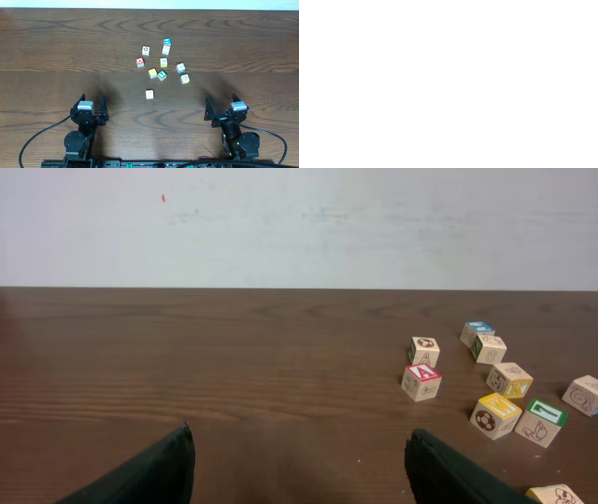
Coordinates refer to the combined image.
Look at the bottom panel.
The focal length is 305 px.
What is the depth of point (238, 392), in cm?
35.1
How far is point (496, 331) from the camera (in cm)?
48.2
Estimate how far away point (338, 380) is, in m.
0.373
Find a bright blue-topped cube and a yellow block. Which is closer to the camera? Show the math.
Bright blue-topped cube: at (476, 333), depth ≈ 41.5 cm
Yellow block: at (495, 414), depth ≈ 29.2 cm
Compare the depths: 29.2 < 41.5
Closer: yellow block
